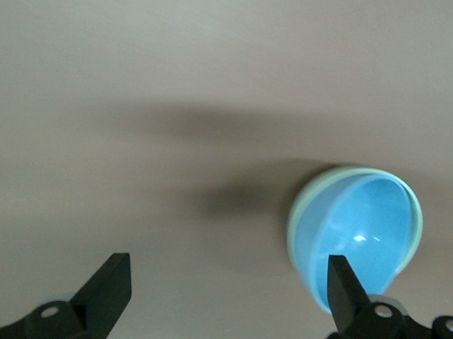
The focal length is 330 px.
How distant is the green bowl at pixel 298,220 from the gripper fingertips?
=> Roughly 0.154 m
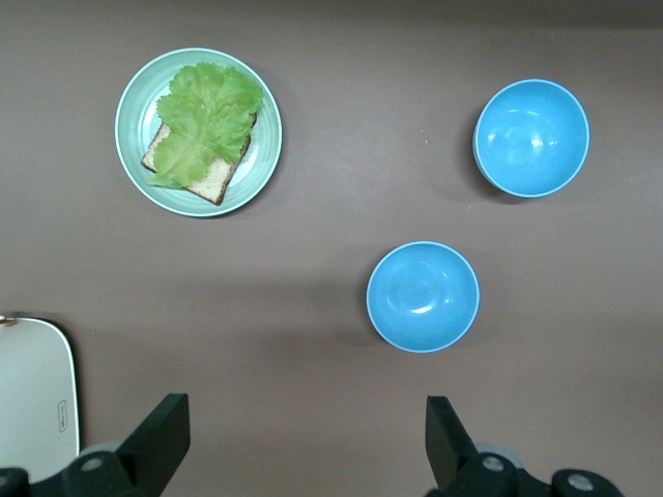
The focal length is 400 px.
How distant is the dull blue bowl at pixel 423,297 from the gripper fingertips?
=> Roughly 0.374 m
